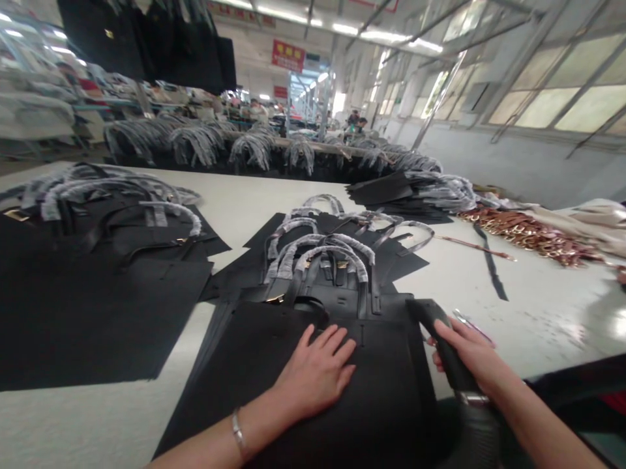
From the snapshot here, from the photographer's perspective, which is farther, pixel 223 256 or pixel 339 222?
pixel 339 222

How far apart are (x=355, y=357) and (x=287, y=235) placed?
1.503ft

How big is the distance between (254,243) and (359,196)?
2.189ft

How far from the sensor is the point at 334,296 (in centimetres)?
45.5

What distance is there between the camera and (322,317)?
39.8cm

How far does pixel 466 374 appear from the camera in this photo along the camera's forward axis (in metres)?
0.25

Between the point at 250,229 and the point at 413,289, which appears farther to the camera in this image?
the point at 250,229

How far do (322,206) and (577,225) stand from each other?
1225 millimetres

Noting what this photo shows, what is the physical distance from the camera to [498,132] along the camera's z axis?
9.736ft

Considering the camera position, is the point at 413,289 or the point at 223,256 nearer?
the point at 413,289

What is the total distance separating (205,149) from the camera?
1.22m

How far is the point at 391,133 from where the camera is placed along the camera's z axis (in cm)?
572.7

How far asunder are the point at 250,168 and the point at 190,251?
3.086 ft

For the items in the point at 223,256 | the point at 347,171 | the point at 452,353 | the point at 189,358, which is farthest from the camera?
the point at 347,171

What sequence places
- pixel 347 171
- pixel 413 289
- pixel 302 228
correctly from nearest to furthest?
1. pixel 413 289
2. pixel 302 228
3. pixel 347 171

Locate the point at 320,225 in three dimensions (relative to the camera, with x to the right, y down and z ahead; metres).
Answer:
(0.032, -0.044, 0.726)

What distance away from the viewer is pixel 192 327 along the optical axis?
38.9 cm

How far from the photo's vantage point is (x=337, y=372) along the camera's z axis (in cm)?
29.9

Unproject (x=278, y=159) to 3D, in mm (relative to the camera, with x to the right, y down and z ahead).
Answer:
(-253, -769, 1625)

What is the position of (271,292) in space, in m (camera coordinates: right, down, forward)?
(-0.087, 0.165, 0.446)

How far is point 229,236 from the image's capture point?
26.14 inches

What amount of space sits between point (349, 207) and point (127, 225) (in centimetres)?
75.7

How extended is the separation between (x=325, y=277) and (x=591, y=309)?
0.77 m
